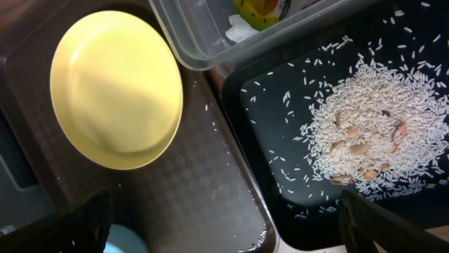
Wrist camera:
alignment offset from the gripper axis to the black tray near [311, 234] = 96mm right, 139mm down
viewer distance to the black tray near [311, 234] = 246mm
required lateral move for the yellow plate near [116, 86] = left
